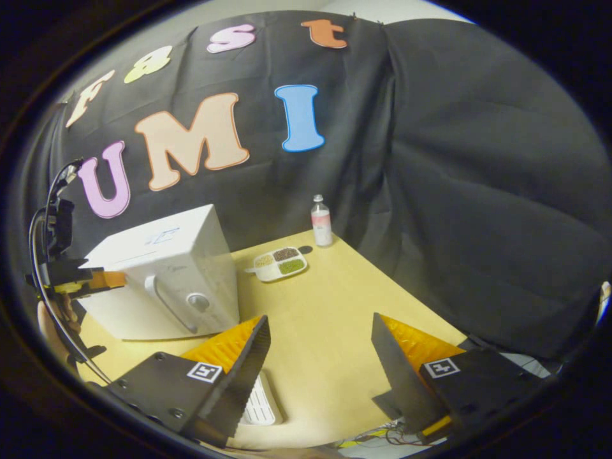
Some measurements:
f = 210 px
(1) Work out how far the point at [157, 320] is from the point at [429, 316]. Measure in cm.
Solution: 59.4
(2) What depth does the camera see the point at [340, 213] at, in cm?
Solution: 84.3
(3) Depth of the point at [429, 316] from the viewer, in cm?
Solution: 34.5
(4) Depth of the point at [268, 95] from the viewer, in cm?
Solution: 54.8
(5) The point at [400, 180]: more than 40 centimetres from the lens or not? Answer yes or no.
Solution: yes
